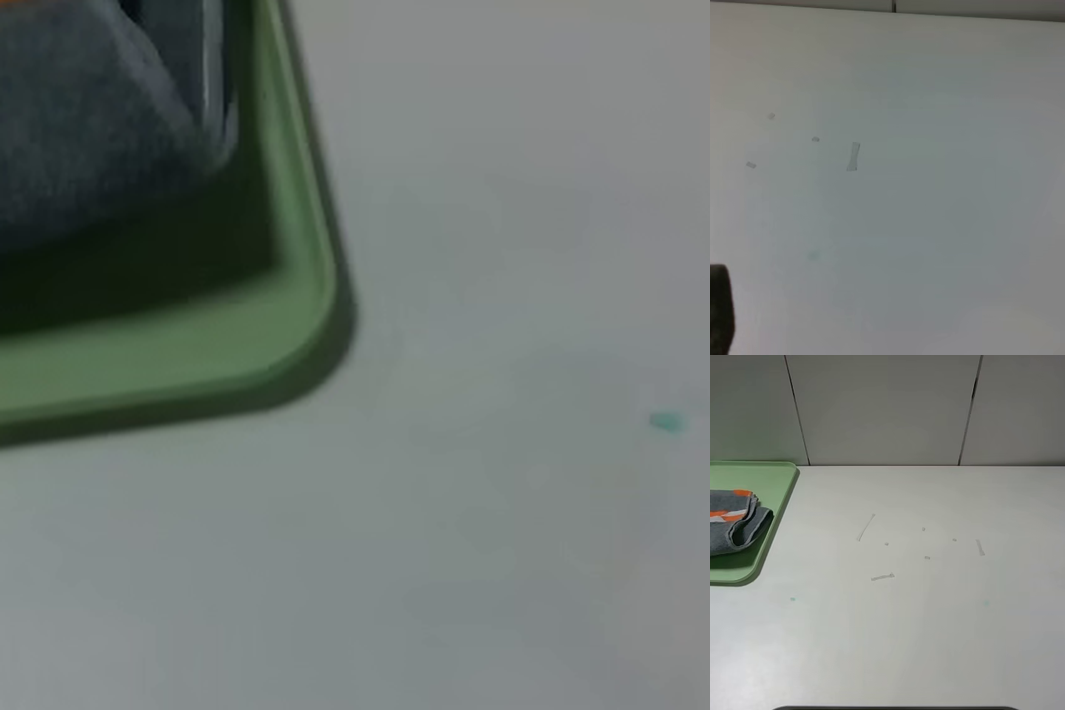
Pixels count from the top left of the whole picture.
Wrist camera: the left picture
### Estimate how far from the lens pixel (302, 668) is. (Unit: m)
0.295 meters

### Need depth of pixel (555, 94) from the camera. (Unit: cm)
37.3 centimeters

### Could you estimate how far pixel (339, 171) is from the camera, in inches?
14.2 inches

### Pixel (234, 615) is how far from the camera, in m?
0.302 meters

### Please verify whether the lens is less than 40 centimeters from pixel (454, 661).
yes

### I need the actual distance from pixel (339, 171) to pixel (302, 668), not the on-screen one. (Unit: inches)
5.7 inches

